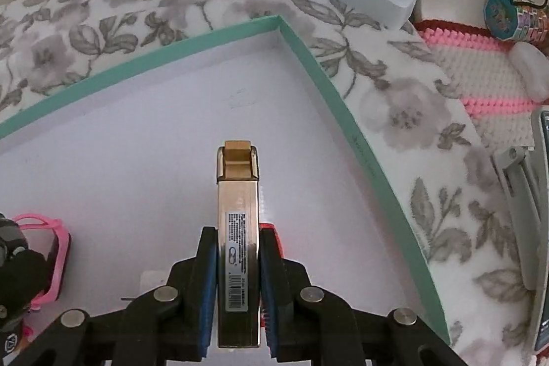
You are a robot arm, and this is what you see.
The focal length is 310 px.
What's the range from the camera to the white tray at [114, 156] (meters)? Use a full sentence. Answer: The white tray at [114, 156] sits 0.189m from the camera.
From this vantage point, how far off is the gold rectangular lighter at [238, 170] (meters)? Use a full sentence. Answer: From where the picture was taken, the gold rectangular lighter at [238, 170] is about 0.118m away.
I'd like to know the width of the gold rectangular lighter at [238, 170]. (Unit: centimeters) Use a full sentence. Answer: The gold rectangular lighter at [238, 170] is roughly 1.4cm across.
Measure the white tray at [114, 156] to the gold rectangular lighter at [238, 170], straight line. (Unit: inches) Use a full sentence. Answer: The vector from the white tray at [114, 156] to the gold rectangular lighter at [238, 170] has a length of 4.2in.
